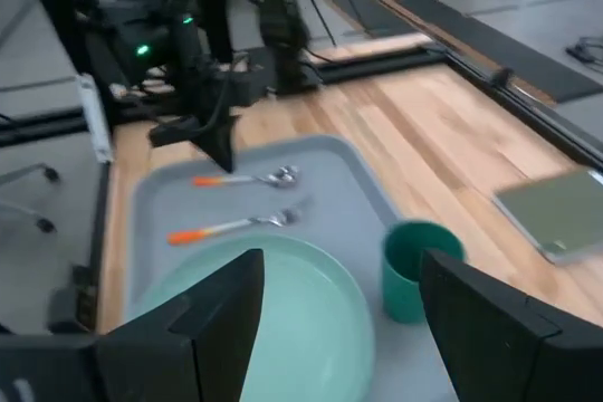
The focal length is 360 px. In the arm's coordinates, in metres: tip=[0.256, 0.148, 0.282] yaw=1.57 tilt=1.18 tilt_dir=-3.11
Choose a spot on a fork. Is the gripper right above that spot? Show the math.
Fork: pixel (288, 216)
Going straight down, the gripper lands: below the image
Error right in the image ~ -0.060 m
Error up in the image ~ 0.306 m
Image right, in the arm's axes = (cos(yaw), sin(yaw)) = (cos(1.57), sin(1.57)) = (0.001, 1.000)
Image up, in the arm's axes = (-sin(yaw), cos(yaw)) = (-1.000, 0.001)
Move = error right * image right + error up * image up = -0.060 * (0.001, 1.000) + 0.306 * (-1.000, 0.001) = (-0.306, -0.060) m
Target = tip + move = (0.256, 0.148) + (-0.306, -0.060) = (-0.050, 0.088) m
Length of the move = sqrt((-0.306)**2 + (-0.060)**2) = 0.312 m
Lined up (within 0.02 m)? 0.312 >= 0.02, so no
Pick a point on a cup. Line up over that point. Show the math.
Cup: pixel (414, 236)
Going straight down, the gripper lands: below the image
Error right in the image ~ 0.088 m
Error up in the image ~ 0.185 m
Image right, in the arm's axes = (cos(yaw), sin(yaw)) = (cos(1.57), sin(1.57)) = (0.001, 1.000)
Image up, in the arm's axes = (-sin(yaw), cos(yaw)) = (-1.000, 0.001)
Move = error right * image right + error up * image up = 0.088 * (0.001, 1.000) + 0.185 * (-1.000, 0.001) = (-0.185, 0.088) m
Target = tip + move = (0.256, 0.148) + (-0.185, 0.088) = (0.071, 0.236) m
Length of the move = sqrt((-0.185)**2 + 0.088**2) = 0.205 m
Lined up before the move (within 0.02 m)? 0.205 >= 0.02, so no
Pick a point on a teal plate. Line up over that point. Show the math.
Teal plate: pixel (310, 366)
Going straight down, the gripper lands: below the image
Error right in the image ~ -0.027 m
Error up in the image ~ 0.089 m
Image right, in the arm's axes = (cos(yaw), sin(yaw)) = (cos(1.57), sin(1.57)) = (0.001, 1.000)
Image up, in the arm's axes = (-sin(yaw), cos(yaw)) = (-1.000, 0.001)
Move = error right * image right + error up * image up = -0.027 * (0.001, 1.000) + 0.089 * (-1.000, 0.001) = (-0.089, -0.027) m
Target = tip + move = (0.256, 0.148) + (-0.089, -0.027) = (0.167, 0.121) m
Length of the move = sqrt((-0.089)**2 + (-0.027)**2) = 0.093 m
Lined up before the move (within 0.02 m)? 0.093 >= 0.02, so no
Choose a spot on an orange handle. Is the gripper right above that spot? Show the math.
Orange handle: pixel (179, 238)
Going straight down, the gripper lands: below the image
Error right in the image ~ -0.213 m
Error up in the image ~ 0.266 m
Image right, in the arm's axes = (cos(yaw), sin(yaw)) = (cos(1.57), sin(1.57)) = (0.001, 1.000)
Image up, in the arm's axes = (-sin(yaw), cos(yaw)) = (-1.000, 0.001)
Move = error right * image right + error up * image up = -0.213 * (0.001, 1.000) + 0.266 * (-1.000, 0.001) = (-0.266, -0.213) m
Target = tip + move = (0.256, 0.148) + (-0.266, -0.213) = (-0.010, -0.065) m
Length of the move = sqrt((-0.266)**2 + (-0.213)**2) = 0.341 m
Lined up (within 0.02 m)? 0.341 >= 0.02, so no
